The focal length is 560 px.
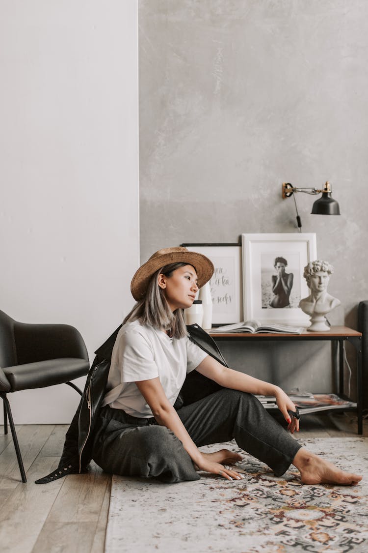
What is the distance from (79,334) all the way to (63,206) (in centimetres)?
82

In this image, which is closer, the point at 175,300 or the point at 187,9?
the point at 175,300

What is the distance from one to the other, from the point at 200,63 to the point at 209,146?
538 millimetres

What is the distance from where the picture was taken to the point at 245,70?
360 centimetres

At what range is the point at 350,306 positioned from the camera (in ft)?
11.8

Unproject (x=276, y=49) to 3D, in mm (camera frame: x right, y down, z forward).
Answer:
(597, -1471, 3607)

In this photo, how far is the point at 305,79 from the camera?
3.62 m

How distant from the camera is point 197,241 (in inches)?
141

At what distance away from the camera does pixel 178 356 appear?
244cm

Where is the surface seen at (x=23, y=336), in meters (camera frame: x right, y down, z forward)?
(-0.92, 0.35, 3.19)

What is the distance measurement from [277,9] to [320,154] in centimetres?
98

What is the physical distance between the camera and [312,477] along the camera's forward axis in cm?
216

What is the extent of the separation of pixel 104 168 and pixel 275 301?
4.49 ft

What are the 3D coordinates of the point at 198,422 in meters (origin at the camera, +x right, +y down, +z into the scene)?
(0.06, 0.63, 2.42)

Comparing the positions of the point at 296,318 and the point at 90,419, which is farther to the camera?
the point at 296,318

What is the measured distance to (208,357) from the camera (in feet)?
8.18

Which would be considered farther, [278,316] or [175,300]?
[278,316]

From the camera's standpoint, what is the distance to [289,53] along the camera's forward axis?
361cm

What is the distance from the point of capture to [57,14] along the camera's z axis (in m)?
3.42

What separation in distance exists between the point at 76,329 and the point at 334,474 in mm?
1753

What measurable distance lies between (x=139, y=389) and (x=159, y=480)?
15.2 inches
